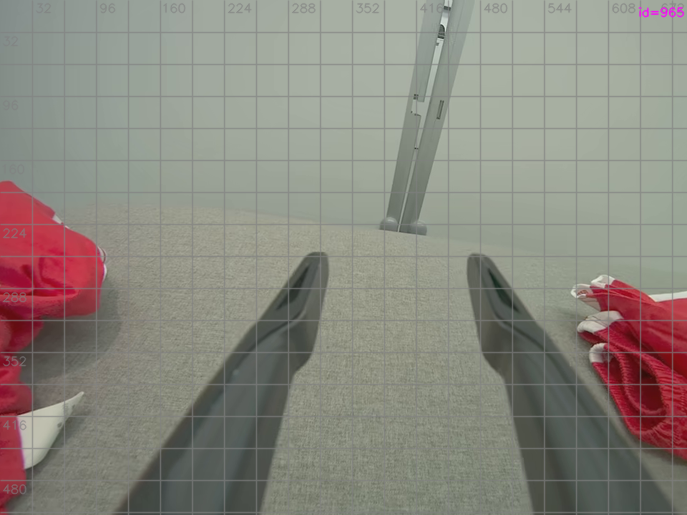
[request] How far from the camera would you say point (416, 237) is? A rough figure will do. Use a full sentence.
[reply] Along the camera's viewing axis, point (416, 237) is 18 inches out.
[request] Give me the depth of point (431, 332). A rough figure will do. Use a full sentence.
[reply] The distance between the lens and point (431, 332) is 11 inches.
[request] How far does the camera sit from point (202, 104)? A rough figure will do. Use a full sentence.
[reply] The distance between the lens and point (202, 104) is 26 inches.
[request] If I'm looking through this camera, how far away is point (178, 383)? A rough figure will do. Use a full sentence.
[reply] Seen from the camera, point (178, 383) lies at a depth of 9 inches.
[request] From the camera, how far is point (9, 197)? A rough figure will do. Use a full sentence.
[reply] Point (9, 197) appears at a camera distance of 10 inches.
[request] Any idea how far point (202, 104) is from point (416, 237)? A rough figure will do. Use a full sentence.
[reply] In the real scene, point (202, 104) and point (416, 237) are separated by 19 inches, point to point.
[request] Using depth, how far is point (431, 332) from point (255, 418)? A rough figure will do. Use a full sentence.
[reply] Point (431, 332) and point (255, 418) are 9 inches apart.
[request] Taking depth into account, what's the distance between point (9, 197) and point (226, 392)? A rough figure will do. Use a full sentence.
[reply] Point (9, 197) and point (226, 392) sit about 12 inches from each other.
